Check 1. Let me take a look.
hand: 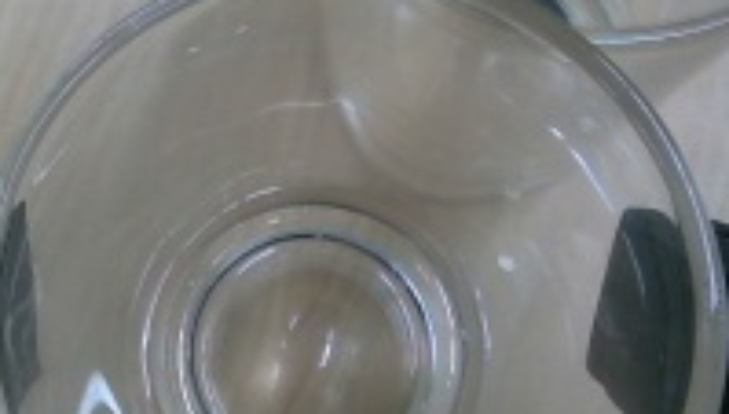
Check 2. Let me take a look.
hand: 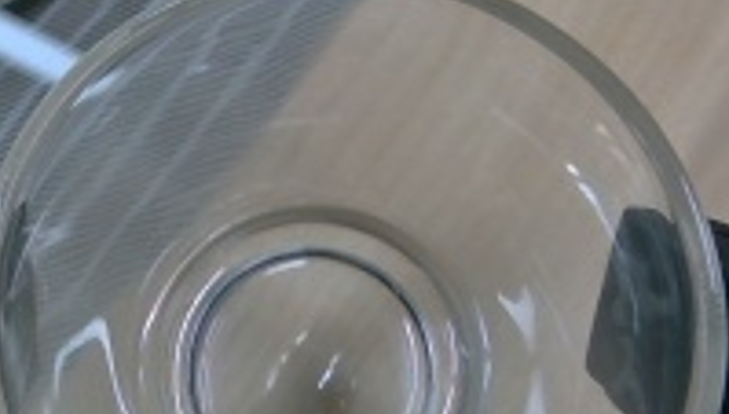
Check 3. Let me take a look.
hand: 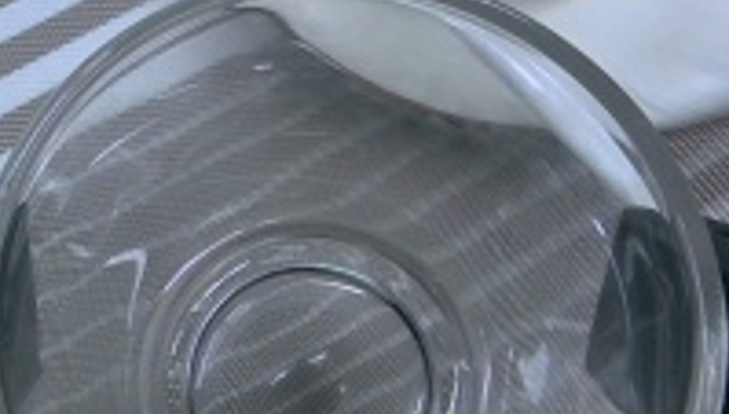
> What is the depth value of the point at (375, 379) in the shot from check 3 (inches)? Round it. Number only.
7
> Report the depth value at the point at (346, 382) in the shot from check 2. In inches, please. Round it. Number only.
6
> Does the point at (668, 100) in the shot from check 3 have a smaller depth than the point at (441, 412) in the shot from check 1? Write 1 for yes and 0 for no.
0
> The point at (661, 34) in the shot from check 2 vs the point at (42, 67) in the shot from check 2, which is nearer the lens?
point at (42, 67) in the shot from check 2
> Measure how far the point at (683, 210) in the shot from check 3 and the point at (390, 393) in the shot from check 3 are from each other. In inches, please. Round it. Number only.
4
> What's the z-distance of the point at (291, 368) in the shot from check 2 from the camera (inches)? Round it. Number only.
6
